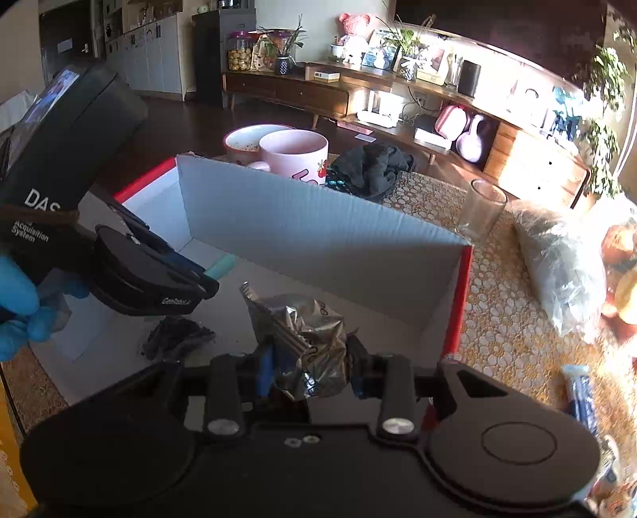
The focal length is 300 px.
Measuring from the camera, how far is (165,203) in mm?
270

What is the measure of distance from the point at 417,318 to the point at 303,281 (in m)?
0.114

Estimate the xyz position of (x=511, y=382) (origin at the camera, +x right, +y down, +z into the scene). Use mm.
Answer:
(193, 106, 226)

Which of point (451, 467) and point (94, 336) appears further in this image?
point (94, 336)

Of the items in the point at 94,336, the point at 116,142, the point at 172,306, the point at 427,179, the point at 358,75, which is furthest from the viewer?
the point at 358,75

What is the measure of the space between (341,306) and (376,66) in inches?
72.42

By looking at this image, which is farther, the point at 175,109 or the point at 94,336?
the point at 175,109

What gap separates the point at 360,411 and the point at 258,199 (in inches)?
7.69

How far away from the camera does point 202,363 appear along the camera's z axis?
228 millimetres

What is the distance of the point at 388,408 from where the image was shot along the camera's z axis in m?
0.065

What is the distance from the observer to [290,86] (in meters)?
1.679

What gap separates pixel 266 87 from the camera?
1786 mm

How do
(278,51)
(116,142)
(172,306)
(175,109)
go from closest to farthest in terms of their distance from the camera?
(116,142) < (172,306) < (278,51) < (175,109)

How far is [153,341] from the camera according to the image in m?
0.209

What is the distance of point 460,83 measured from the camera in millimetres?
1255

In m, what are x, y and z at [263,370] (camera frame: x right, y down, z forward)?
(-0.017, 0.033, 0.097)

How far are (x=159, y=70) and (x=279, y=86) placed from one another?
5.889 ft

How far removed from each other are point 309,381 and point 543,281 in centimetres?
32.0

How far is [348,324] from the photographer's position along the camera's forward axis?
0.265 m

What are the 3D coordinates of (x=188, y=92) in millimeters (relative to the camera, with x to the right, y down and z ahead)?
(-1229, -1778, 2357)

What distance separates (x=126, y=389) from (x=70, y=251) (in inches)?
2.52

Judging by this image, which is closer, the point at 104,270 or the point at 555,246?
the point at 104,270

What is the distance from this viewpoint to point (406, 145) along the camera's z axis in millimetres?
1613
